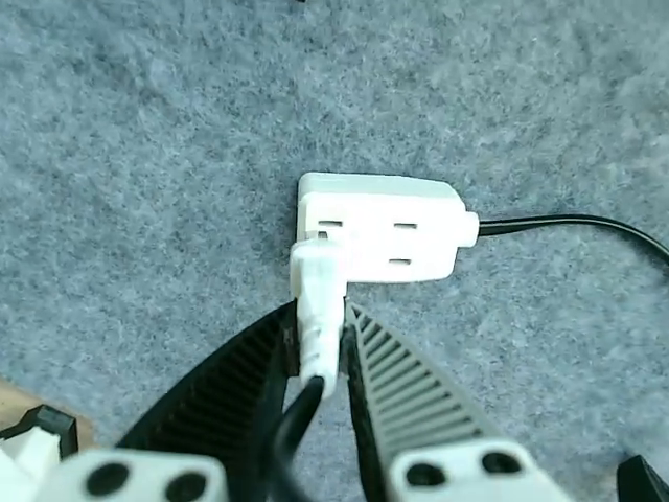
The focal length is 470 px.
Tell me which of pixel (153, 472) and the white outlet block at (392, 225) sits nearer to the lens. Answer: pixel (153, 472)
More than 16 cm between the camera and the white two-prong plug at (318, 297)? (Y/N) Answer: N
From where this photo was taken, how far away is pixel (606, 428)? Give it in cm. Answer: 20.2 cm
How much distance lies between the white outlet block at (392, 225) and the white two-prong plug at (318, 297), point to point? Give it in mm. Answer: 33 mm
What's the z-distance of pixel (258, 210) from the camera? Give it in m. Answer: 0.153 m
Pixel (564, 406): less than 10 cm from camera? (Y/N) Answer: N
